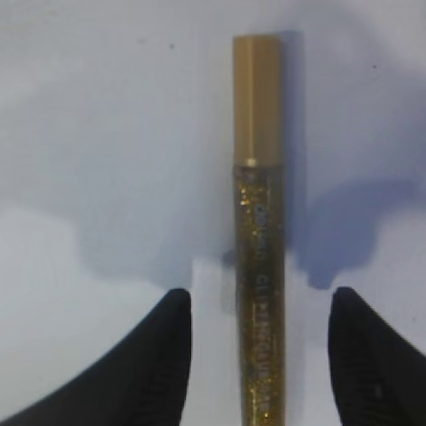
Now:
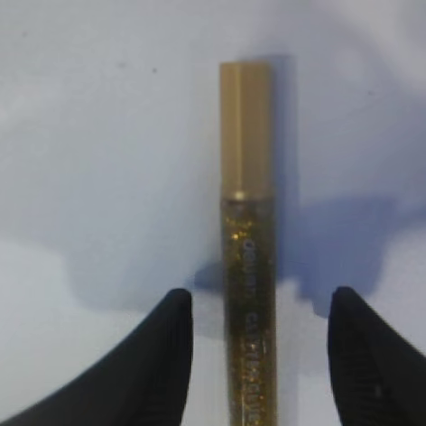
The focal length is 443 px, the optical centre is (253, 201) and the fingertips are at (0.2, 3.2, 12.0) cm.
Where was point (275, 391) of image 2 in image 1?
[284, 352]
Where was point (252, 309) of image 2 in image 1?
[262, 271]
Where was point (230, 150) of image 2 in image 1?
[243, 119]
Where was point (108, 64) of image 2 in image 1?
[126, 42]
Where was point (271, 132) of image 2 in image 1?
[280, 103]
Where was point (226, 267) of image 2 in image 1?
[239, 232]
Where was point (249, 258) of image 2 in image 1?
[260, 222]
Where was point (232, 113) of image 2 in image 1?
[244, 83]
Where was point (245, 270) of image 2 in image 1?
[256, 234]
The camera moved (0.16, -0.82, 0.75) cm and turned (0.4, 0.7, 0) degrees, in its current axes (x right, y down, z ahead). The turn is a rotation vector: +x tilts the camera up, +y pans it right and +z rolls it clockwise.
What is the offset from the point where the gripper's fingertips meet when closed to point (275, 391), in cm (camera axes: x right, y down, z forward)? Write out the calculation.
Match in image 1: (284, 352)
Lens distortion: small
Corrected for the turn = (284, 352) rotated by (-0.4, -0.7, 0) degrees = (279, 355)
Disparity in y = 355 - 391 = -36 px
Pixels from centre = 355 - 201 = 154 px
Depth = (focal length * move down - pixels from centre * move ahead) / disparity = (443 * (-0.82) - 154 * 0.75) / (-36) = (-363.26 - 115.5) / (-36) = -478.76 / (-36) = 13.3 cm
Right of the camera = (x - centre x) * depth / focal length = (275 - 253) * 13.3 / 443 = 0.7 cm
Down from the camera = (y - centre y) * depth / focal length = (391 - 201) * 13.3 / 443 = 5.7 cm
Offset = (right, down, depth) - fingertips = (0.7, 5.7, 13.3) - (0.2, 3.2, 12.0) = (0.5, 2.5, 1.3) cm
Between the fingers? no
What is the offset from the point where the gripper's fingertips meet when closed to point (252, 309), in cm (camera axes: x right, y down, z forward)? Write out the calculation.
Match in image 1: (262, 271)
Lens distortion: small
Corrected for the turn = (262, 271) rotated by (-0.4, -0.7, 0) degrees = (257, 274)
Disparity in y = 274 - 309 = -35 px
Pixels from centre = 274 - 201 = 73 px
Depth = (focal length * move down - pixels from centre * move ahead) / disparity = (443 * (-0.82) - 73 * 0.75) / (-35) = (-363.26 - 54.75) / (-35) = -418.01 / (-35) = 11.9 cm
Right of the camera = (x - centre x) * depth / focal length = (252 - 253) * 11.9 / 443 = 0.0 cm
Down from the camera = (y - centre y) * depth / focal length = (309 - 201) * 11.9 / 443 = 2.9 cm
Offset = (right, down, depth) - fingertips = (0.0, 2.9, 11.9) - (0.2, 3.2, 12.0) = (-0.2, -0.3, -0.1) cm
Between the fingers? yes
